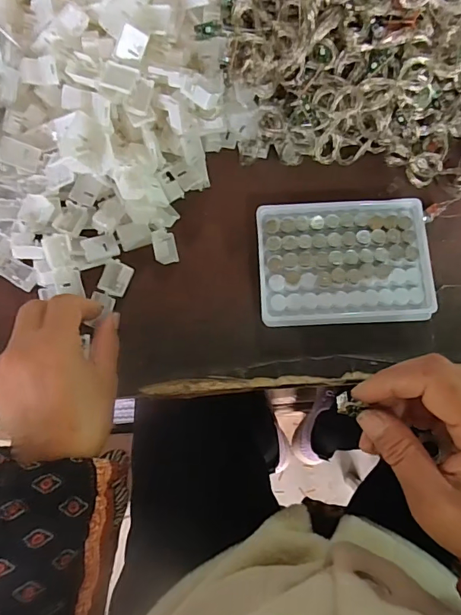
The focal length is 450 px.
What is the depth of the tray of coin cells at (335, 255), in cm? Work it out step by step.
Opposite edges: (258, 263), (431, 263)
True size ≈ 13.7 cm
Size in the image = 431 - 258 = 173 px
Distance = focal length * true size / size in the image = 450 * 13.7 / 173 = 35.6 cm
